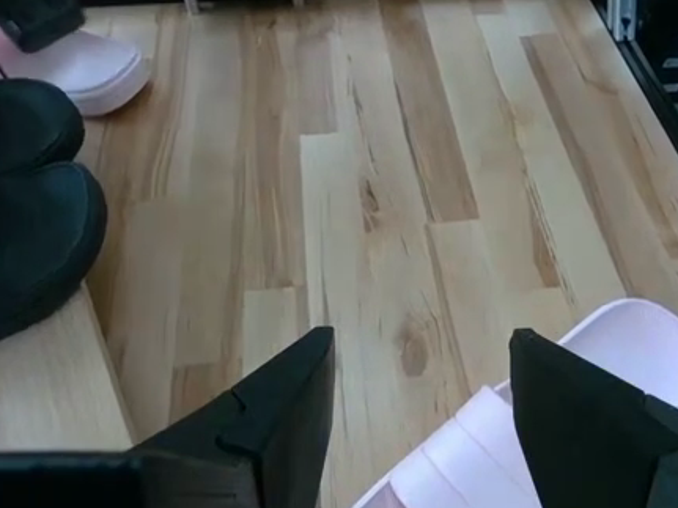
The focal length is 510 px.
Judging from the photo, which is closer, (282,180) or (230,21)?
(282,180)

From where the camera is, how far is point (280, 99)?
0.47 meters

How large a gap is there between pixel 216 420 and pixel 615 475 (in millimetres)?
52

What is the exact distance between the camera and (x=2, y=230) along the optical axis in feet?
0.97

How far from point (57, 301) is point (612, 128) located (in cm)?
44.7

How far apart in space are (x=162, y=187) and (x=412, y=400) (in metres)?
0.26

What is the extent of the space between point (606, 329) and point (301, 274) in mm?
206

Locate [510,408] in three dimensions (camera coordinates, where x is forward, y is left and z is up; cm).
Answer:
(24.4, -8.5, -7.6)

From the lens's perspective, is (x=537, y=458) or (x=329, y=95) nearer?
(x=537, y=458)

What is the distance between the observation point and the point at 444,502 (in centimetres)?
23.5

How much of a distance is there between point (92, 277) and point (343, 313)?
181 millimetres

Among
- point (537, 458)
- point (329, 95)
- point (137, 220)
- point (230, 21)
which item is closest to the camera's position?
point (537, 458)

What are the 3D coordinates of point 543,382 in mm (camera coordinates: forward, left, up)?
(81, -34, -21)

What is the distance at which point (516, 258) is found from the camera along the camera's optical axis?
0.37 metres

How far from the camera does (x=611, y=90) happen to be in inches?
18.18

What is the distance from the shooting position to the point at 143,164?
0.43 m

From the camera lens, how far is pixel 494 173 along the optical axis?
0.41 metres

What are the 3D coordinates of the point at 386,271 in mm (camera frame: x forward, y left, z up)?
(366, -34, -13)

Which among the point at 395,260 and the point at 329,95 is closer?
the point at 395,260

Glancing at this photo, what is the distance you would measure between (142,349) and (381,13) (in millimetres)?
407

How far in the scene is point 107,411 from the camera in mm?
280

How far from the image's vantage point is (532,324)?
337mm

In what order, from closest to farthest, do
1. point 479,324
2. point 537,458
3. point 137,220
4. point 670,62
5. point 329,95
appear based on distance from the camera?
point 537,458, point 479,324, point 137,220, point 329,95, point 670,62
